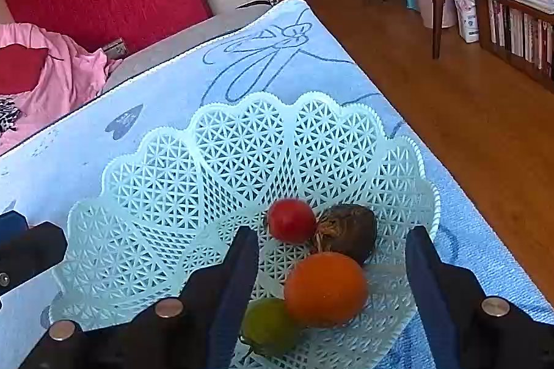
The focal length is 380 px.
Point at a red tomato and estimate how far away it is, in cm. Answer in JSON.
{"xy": [291, 220], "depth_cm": 20.5}
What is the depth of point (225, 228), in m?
0.242
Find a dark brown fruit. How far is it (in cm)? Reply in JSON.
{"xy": [347, 232], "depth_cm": 18.7}
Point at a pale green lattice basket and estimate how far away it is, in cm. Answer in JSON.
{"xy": [185, 181], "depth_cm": 25.7}
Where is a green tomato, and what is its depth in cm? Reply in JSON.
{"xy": [269, 324], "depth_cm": 15.8}
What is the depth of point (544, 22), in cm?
130.2
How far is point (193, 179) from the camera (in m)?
0.258
